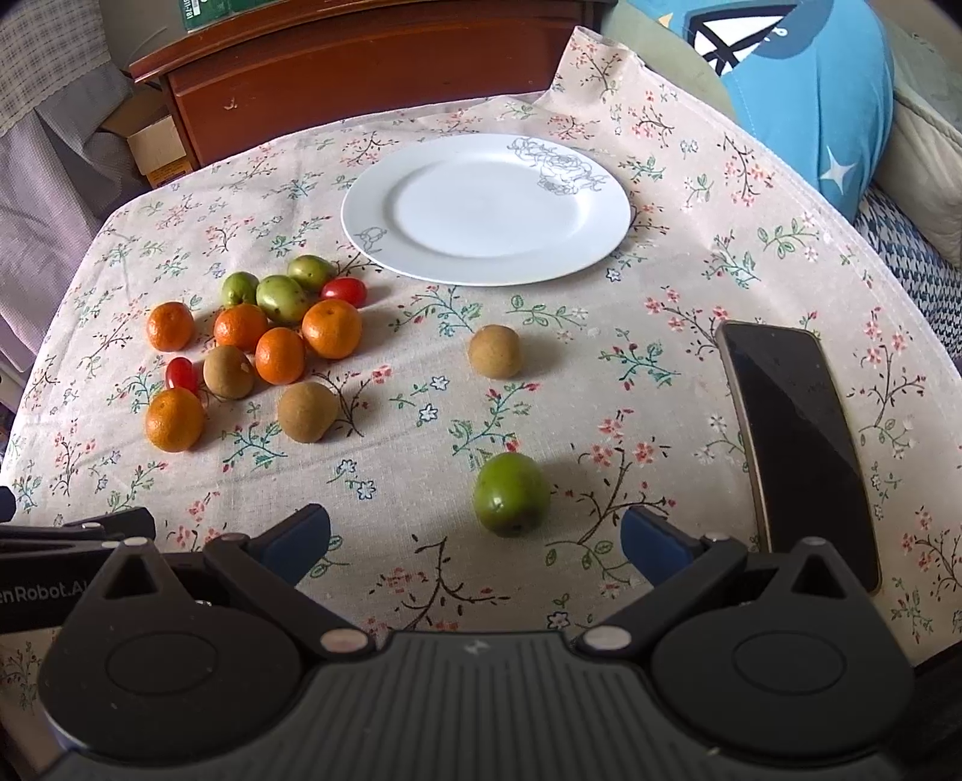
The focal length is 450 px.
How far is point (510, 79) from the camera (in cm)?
38.3
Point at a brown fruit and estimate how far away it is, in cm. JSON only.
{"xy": [228, 372], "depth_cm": 20.7}
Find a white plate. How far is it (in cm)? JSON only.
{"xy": [475, 207], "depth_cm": 30.1}
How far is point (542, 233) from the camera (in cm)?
28.1
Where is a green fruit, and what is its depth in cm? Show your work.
Location: (512, 492)
Edge pixels: (502, 535), (522, 454)
Size in pixels = √((522 - 502)² + (535 - 454)²) = 83 px
True size ≈ 3.2 cm
Distance from the camera = focal length · true size / size in pixels = 450 · 3.2 / 83 = 17.3 cm
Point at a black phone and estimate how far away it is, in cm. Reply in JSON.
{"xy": [799, 449], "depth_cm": 18.2}
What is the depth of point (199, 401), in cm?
20.5
